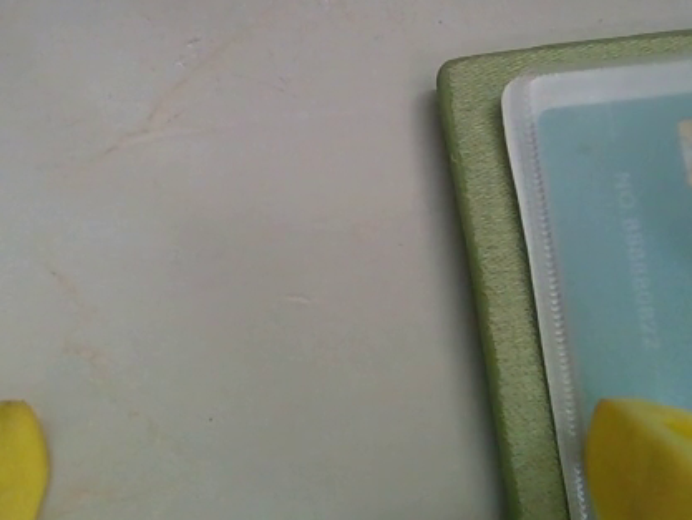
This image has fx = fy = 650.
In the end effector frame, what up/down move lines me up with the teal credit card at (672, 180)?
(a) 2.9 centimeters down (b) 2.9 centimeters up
(b)
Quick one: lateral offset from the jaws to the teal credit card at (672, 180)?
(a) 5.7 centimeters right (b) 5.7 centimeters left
(a)
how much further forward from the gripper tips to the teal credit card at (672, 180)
2.4 centimeters
